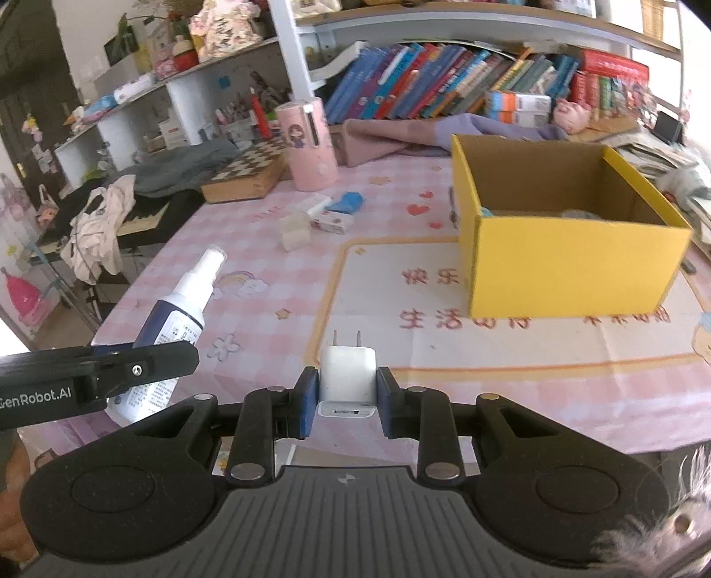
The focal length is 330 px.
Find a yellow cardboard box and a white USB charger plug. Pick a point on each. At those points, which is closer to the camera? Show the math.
Yellow cardboard box: at (573, 262), depth ~ 23.8 cm
White USB charger plug: at (347, 378), depth ~ 13.4 cm
Depths: 13.4 < 23.8
Answer: white USB charger plug
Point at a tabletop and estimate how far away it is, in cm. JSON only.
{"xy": [249, 320], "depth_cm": 37.1}
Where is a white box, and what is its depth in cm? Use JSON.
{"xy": [313, 204], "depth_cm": 48.9}
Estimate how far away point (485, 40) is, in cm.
62.6
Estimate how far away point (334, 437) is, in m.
0.26
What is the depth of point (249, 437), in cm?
6.9
